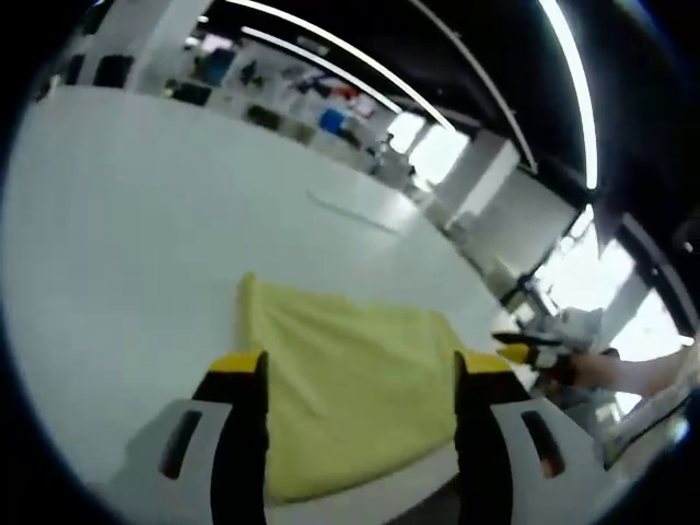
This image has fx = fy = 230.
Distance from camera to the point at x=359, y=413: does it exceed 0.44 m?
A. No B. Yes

A

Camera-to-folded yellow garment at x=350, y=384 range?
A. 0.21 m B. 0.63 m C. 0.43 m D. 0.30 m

A

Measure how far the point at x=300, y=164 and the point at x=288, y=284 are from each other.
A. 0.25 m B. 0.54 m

B

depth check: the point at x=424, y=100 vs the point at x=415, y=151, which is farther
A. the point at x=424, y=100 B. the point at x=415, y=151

B

